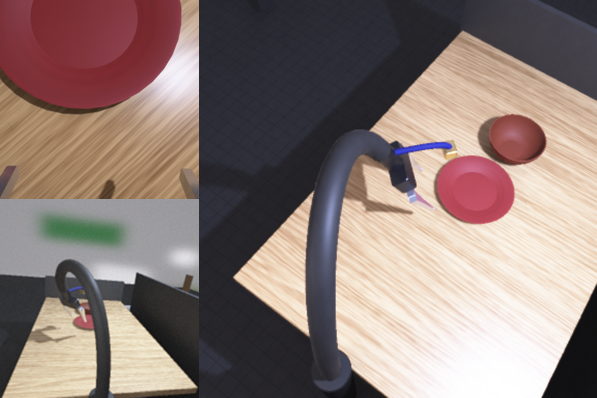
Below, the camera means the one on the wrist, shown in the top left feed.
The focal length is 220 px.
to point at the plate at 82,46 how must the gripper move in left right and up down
0.8 in to the left, 2.1 in up
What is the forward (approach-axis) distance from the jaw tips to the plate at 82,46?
5.4 in
